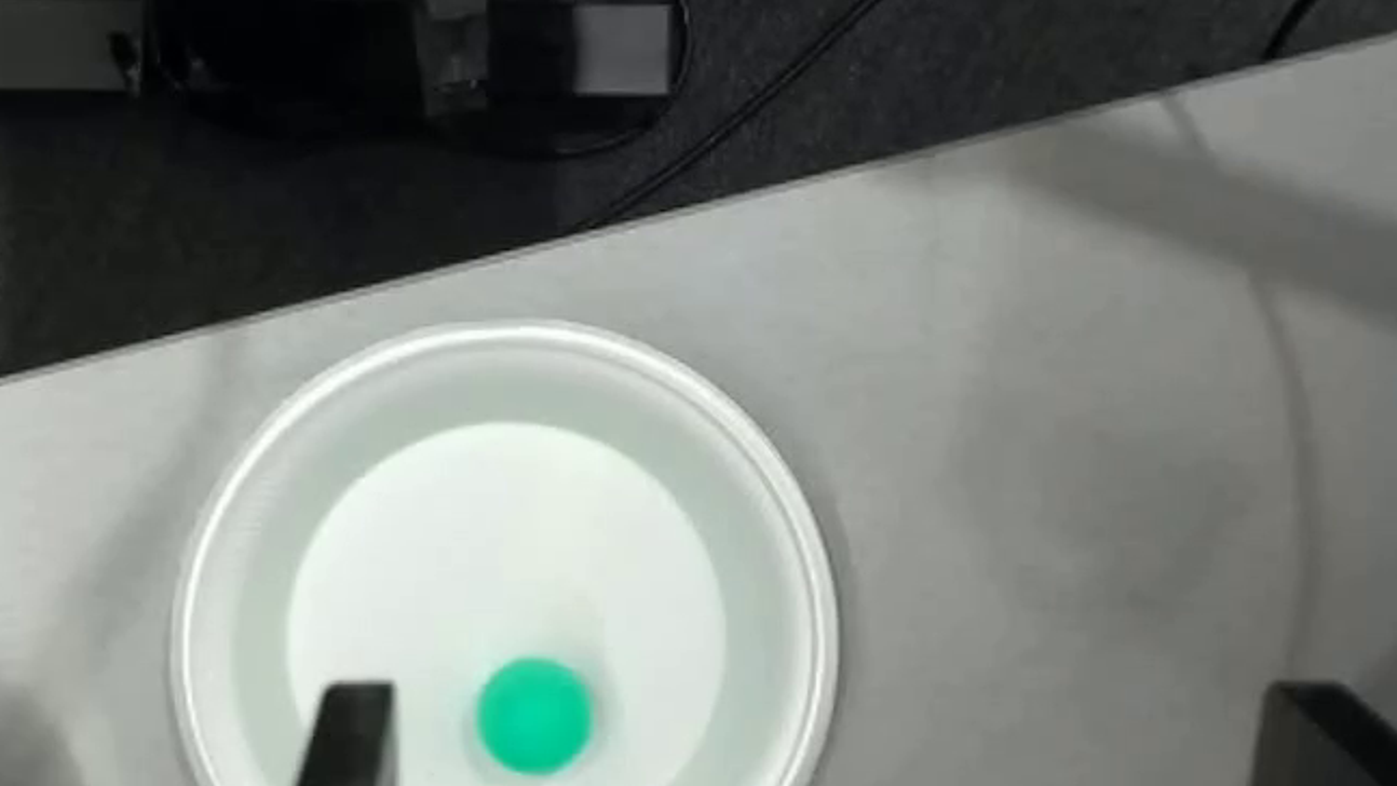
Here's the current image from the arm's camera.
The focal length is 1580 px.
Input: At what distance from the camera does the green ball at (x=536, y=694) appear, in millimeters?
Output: 525 mm, roughly.
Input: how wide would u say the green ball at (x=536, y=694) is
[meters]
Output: Approximately 0.038 m.
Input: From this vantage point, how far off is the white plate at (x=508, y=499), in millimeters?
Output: It's 550 mm away.
